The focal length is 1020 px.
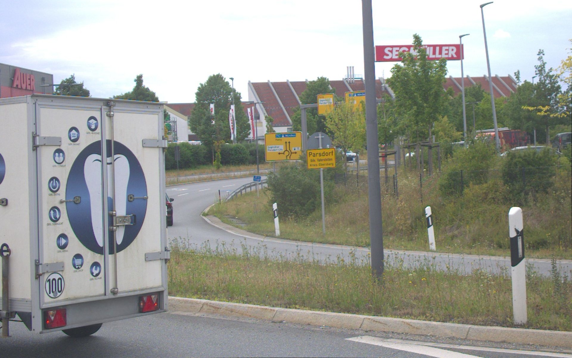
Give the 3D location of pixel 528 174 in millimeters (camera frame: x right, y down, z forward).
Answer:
(6848, -38, 28553)

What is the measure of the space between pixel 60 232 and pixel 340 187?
36.4 metres

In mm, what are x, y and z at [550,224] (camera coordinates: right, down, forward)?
(6764, 1227, 25871)

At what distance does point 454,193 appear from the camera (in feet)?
103

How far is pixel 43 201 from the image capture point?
24.6 ft

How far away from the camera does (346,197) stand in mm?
44011

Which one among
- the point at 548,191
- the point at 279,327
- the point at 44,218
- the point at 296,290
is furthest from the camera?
the point at 548,191

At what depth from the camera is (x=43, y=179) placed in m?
7.47

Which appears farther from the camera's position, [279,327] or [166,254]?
[279,327]

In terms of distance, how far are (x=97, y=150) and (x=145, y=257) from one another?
93 centimetres

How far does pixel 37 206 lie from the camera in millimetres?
7506

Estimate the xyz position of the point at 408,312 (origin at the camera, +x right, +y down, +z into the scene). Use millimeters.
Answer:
(1190, 1307, 9794)

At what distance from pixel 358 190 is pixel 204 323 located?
34242mm

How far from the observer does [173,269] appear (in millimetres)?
8249

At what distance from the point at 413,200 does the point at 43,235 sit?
25.1 meters

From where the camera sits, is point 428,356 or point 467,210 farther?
point 467,210

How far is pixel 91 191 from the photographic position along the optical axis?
7554 millimetres

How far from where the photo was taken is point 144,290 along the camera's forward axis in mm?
7989

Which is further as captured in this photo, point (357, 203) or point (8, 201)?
point (357, 203)

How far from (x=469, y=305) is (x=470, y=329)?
126cm

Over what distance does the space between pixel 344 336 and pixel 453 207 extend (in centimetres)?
2226

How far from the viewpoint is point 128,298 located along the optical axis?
783 centimetres

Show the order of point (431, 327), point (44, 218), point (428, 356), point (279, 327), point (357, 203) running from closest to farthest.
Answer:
point (44, 218) < point (428, 356) < point (431, 327) < point (279, 327) < point (357, 203)
